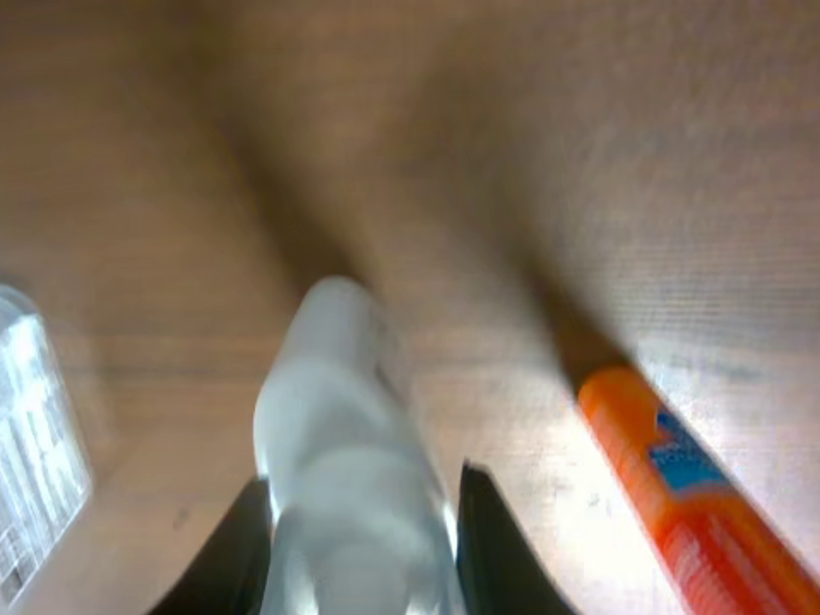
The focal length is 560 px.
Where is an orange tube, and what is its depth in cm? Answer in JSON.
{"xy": [738, 574], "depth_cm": 12.8}
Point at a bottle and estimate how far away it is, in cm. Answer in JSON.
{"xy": [362, 562], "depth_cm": 7.3}
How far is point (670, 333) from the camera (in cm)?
20.3
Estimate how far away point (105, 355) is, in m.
0.23
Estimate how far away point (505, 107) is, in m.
0.18
